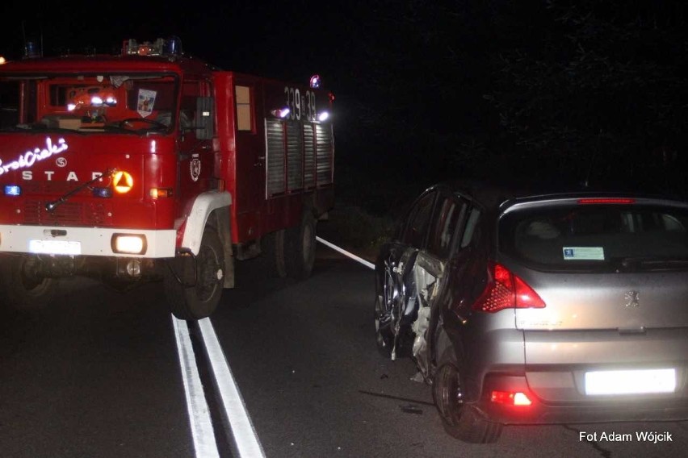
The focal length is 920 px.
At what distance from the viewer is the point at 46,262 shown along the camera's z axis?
963cm

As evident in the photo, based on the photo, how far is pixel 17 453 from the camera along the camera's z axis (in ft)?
17.7

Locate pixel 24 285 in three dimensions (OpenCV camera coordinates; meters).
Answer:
(-3.47, 0.61, 9.94)

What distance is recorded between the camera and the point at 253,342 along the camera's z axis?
8.64m

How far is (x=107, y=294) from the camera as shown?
36.5 ft

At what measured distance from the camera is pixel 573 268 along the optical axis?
16.8ft

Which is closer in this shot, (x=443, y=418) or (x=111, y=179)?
(x=443, y=418)

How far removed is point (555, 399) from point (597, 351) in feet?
1.12

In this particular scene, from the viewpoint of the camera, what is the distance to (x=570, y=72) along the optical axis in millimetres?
20062

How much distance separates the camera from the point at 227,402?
653cm

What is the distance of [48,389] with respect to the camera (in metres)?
6.83

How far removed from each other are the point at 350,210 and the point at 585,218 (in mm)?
17220

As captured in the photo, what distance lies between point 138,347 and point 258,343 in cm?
110

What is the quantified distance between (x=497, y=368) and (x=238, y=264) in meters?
9.87

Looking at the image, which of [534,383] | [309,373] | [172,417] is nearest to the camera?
[534,383]

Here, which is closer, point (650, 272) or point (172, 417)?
point (650, 272)

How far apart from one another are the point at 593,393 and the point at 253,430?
7.09ft

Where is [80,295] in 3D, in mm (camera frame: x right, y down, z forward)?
(-3189, 806, 11070)

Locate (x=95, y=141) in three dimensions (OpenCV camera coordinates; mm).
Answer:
(-2376, -838, 8758)

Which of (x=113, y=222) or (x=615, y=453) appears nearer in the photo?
(x=615, y=453)

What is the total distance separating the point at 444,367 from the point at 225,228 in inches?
188

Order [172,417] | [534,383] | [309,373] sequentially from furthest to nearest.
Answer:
1. [309,373]
2. [172,417]
3. [534,383]

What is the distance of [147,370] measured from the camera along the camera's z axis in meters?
7.44
